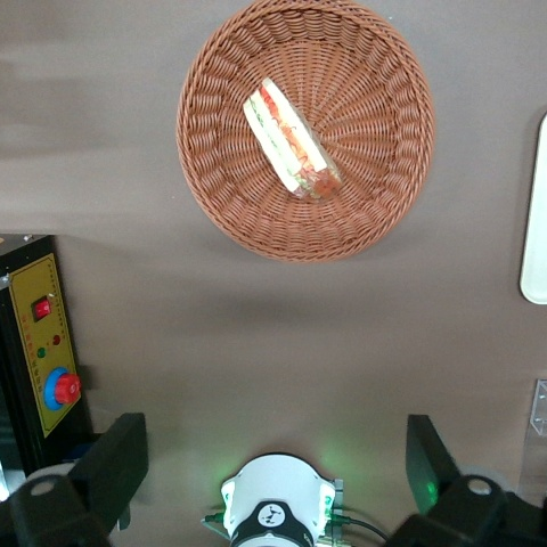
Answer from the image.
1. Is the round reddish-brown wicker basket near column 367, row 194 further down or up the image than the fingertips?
Up.
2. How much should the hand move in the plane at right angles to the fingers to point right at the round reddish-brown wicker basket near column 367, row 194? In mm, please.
83 millimetres to the right, 92 millimetres up.
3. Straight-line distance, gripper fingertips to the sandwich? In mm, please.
355 millimetres.
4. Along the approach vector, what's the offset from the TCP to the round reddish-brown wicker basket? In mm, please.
416 millimetres.
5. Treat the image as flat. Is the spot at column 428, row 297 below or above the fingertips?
Above.
